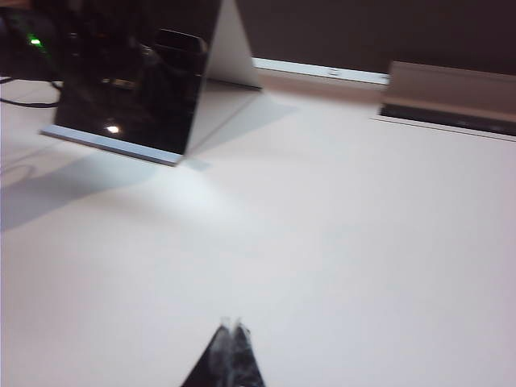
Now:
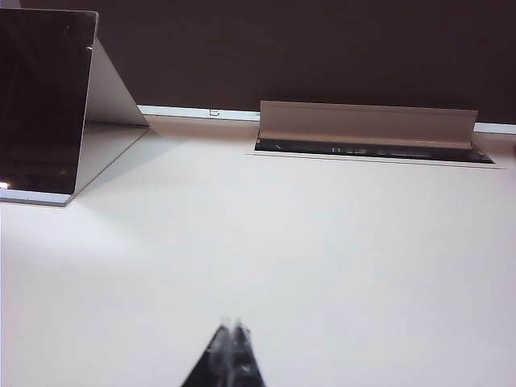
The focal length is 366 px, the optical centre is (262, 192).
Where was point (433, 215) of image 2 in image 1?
out of view
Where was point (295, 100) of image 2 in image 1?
[433, 59]
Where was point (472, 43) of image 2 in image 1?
out of view
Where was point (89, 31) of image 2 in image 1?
out of view
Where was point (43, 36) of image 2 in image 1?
out of view
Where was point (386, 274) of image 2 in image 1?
out of view
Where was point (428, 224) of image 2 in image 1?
out of view
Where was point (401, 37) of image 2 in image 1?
out of view
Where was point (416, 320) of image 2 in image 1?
out of view
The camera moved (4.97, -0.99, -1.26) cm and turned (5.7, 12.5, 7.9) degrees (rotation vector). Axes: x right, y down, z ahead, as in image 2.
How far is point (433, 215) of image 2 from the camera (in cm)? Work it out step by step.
In image 1: out of view, so can't triangulate
Depth by eye ≈ 41.6 cm
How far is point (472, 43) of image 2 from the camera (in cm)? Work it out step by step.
In image 1: out of view, so can't triangulate
Depth by eye ≈ 59.3 cm
